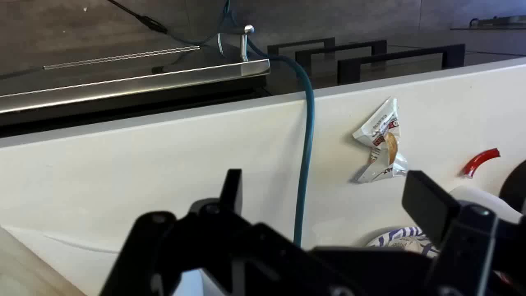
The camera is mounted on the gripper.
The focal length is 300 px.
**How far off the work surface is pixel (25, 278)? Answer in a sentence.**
It's 3.3 centimeters up.

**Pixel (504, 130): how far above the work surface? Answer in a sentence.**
It's 0.0 centimeters up.

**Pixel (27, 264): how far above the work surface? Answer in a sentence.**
Its height is 1.6 centimeters.

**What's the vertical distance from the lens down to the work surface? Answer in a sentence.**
The camera is at 31.8 centimeters.

